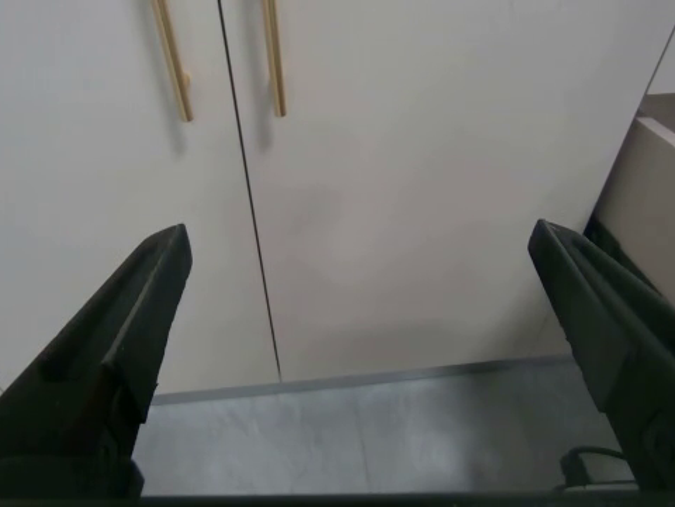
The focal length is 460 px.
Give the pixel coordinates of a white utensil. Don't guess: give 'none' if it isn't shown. none
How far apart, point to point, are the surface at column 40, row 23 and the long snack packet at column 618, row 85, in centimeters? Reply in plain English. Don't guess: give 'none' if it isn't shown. none
Which is further into the scene, the surface at column 132, row 190 or the surface at column 435, row 310? Reply in plain English. Of the surface at column 132, row 190 and the surface at column 435, row 310, the one sitting further away is the surface at column 435, row 310.
How far is the surface at column 301, row 40 from where the picture was taken, in centimeters? Reply in plain English. In this image, the depth of the surface at column 301, row 40 is roughly 37.5cm.
